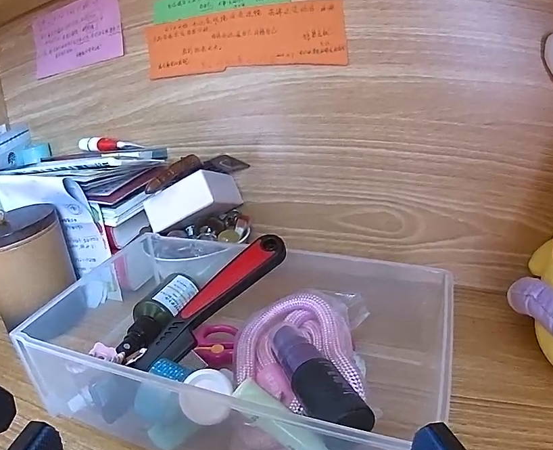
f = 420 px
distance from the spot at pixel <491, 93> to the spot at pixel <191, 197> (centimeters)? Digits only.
29.0
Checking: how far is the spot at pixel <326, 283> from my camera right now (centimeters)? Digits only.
31.4
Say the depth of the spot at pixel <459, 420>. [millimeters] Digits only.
237
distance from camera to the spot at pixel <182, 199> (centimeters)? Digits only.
38.3
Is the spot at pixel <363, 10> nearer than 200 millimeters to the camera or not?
No
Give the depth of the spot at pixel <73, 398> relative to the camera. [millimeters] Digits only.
231
